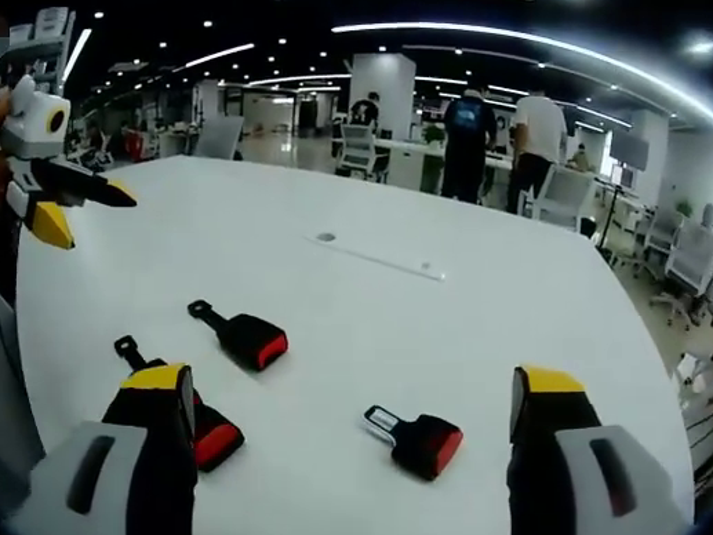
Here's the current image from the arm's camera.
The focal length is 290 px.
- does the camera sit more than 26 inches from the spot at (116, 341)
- nope
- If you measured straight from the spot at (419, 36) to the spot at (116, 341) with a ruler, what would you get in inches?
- 237 inches
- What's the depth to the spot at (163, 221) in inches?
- 26 inches
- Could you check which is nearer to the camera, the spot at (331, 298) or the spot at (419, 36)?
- the spot at (331, 298)
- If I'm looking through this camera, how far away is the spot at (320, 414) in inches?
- 10 inches
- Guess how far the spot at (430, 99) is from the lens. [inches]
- 214 inches
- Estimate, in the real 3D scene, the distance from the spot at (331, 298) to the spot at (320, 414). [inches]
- 8 inches
